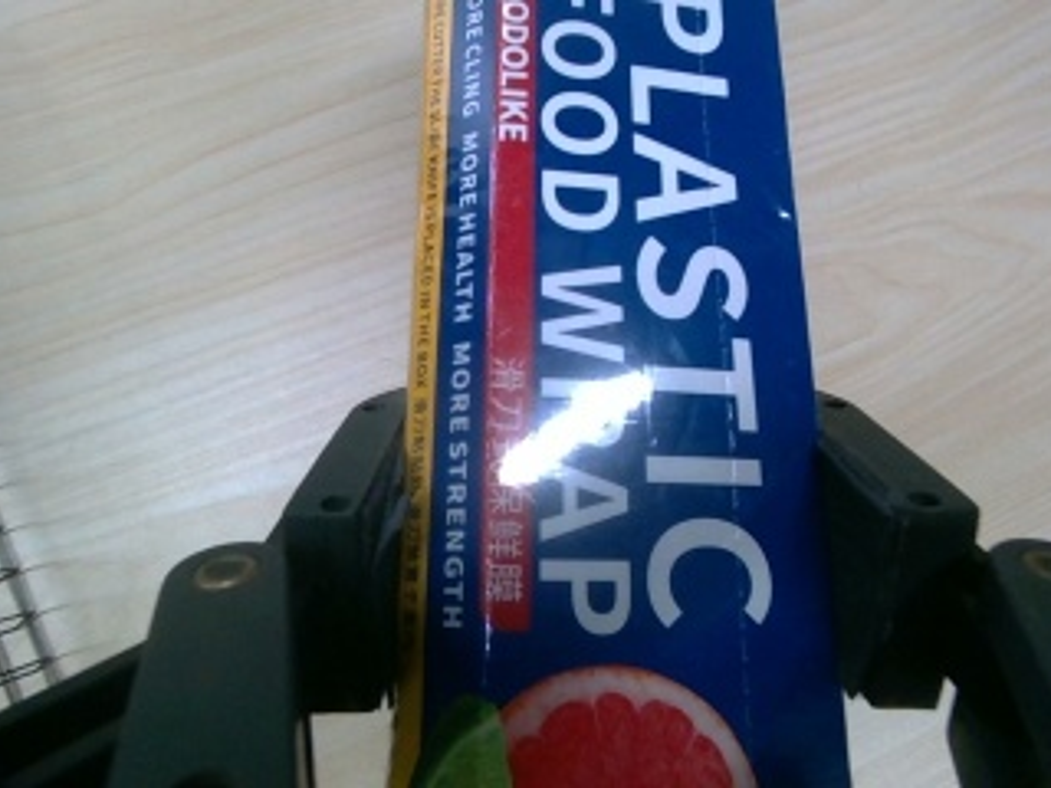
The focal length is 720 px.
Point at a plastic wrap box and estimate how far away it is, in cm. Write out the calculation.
Position in the image: (622, 408)
Edges: (412, 394), (812, 394)
Size in the image = 812 - 412 = 400 px
Physical size ~ 5.0 cm
Distance from the camera = focal length * physical size / size in the image = 720 * 5.0 / 400 = 9.0 cm
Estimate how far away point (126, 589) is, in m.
0.206
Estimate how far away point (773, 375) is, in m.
0.090
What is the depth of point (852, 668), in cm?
8.0
